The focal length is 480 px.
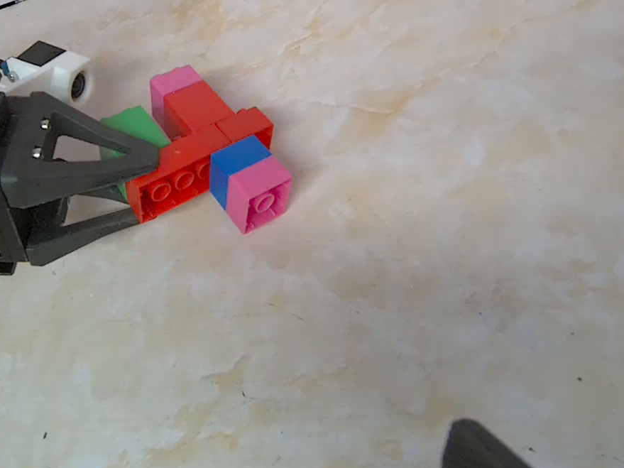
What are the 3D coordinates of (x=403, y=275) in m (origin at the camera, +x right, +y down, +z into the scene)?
(0.044, 0.019, 0.270)

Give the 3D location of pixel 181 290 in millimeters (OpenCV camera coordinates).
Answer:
(-83, 32, 291)

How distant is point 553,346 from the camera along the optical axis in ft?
0.799

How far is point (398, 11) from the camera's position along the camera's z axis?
35.4 cm

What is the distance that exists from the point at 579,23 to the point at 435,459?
25.0 cm

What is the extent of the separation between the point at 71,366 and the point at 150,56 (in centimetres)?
25.4

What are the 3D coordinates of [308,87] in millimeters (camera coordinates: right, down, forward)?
(-5, -99, 341)

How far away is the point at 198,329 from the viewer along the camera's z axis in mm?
278

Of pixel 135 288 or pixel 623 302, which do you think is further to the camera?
pixel 135 288

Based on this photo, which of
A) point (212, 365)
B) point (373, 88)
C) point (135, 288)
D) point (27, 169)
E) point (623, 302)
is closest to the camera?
point (27, 169)

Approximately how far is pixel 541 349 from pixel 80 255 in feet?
0.904

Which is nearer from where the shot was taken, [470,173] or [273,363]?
[273,363]

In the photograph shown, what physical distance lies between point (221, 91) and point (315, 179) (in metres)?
0.114

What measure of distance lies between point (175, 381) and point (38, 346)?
4.15 inches

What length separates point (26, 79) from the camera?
26.8 cm

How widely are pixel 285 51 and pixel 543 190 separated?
0.646 feet

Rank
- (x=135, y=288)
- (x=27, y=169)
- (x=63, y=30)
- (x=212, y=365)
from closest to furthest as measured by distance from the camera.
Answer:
(x=27, y=169)
(x=212, y=365)
(x=135, y=288)
(x=63, y=30)

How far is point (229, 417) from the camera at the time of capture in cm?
25.4

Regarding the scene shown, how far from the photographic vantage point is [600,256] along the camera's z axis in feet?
0.841

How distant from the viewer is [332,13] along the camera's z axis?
14.51 inches

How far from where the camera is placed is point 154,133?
11.62 inches

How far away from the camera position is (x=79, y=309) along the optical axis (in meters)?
0.300
